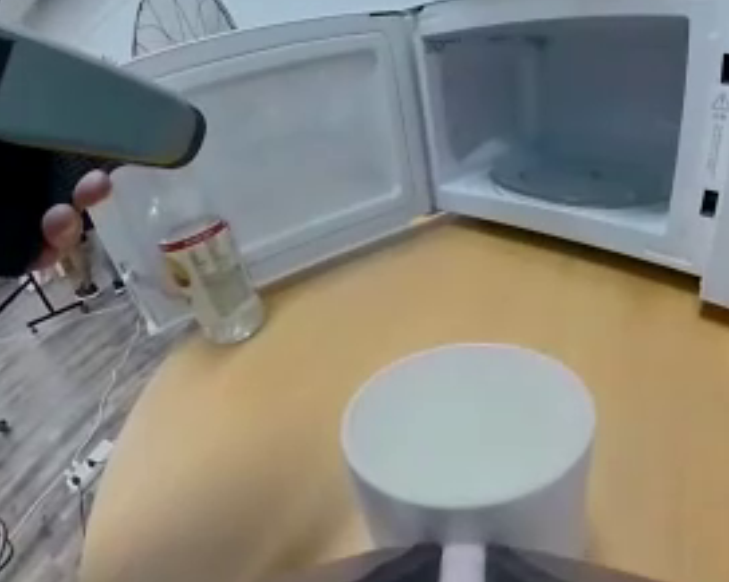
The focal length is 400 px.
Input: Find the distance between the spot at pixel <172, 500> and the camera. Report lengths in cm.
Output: 24.2 cm
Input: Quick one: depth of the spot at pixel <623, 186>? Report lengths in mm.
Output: 400 mm
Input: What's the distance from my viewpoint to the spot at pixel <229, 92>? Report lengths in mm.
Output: 372 mm
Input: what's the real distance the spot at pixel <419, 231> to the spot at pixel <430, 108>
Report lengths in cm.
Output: 14.9 cm
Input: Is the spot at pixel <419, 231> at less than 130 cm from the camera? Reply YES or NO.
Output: YES
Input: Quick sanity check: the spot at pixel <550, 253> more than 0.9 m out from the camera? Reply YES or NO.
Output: NO
